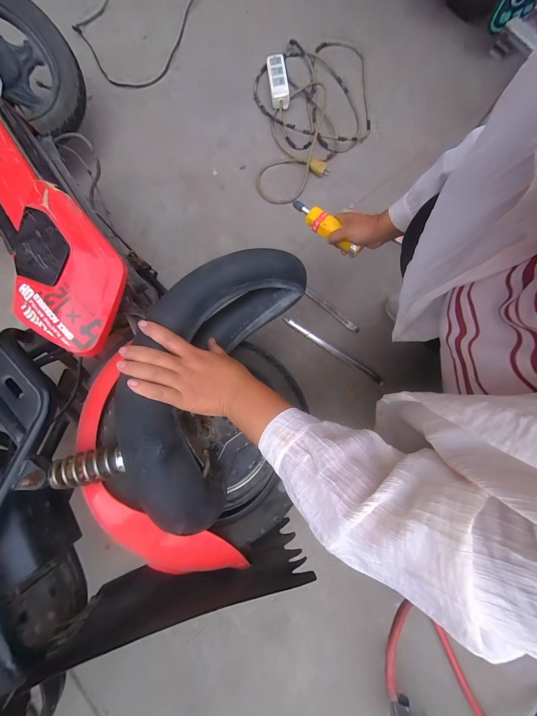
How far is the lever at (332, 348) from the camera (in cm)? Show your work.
Endpoints: (282, 318), (383, 382)
Actual span ≈ 29.6 cm
Span in pixels = √((383 − 282)² + (382 − 318)²) = 120 px
Focal length ≈ 260 px
Distance from the camera = focal length × actual span ÷ span in pixels = 260 × 29.6 ÷ 120 = 64.1 cm
